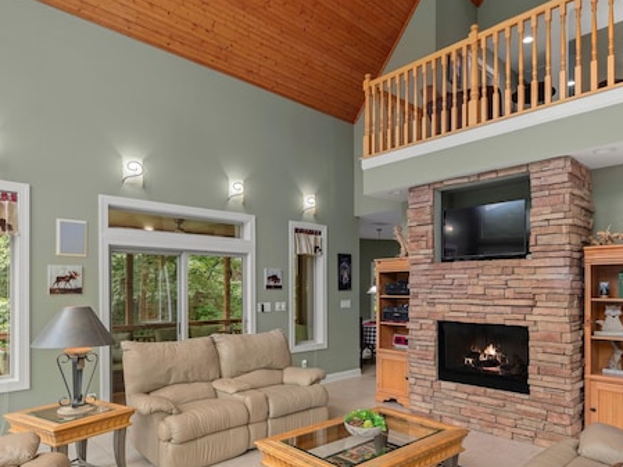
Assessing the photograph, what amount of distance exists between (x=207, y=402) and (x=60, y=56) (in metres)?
3.74

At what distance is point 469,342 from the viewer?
499 cm

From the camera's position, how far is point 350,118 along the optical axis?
7.79 metres

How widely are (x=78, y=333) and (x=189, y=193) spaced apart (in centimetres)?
285

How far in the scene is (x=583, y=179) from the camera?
4.39 meters

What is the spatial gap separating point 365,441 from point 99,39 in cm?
482

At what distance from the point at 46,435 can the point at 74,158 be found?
2.90 metres

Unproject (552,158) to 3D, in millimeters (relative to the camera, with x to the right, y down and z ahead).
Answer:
(2150, -666, 4205)

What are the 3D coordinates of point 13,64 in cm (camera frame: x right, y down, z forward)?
(-281, -161, 481)

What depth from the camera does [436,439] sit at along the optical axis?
121 inches

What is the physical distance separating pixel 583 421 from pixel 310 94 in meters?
5.32

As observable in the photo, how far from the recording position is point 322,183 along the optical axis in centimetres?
742

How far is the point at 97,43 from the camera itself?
534cm

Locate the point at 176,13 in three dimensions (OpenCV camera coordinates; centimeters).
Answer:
(-148, -245, 551)

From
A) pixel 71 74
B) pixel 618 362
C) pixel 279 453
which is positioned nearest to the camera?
pixel 279 453

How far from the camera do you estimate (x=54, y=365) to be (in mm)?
4892

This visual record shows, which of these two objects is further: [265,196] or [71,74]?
[265,196]

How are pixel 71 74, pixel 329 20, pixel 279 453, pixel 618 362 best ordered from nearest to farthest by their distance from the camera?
1. pixel 279 453
2. pixel 618 362
3. pixel 71 74
4. pixel 329 20

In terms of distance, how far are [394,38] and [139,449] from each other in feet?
20.0

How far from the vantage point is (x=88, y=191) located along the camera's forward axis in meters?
5.22

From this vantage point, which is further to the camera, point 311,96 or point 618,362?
point 311,96

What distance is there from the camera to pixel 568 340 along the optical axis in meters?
4.14

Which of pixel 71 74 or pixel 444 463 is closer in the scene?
pixel 444 463
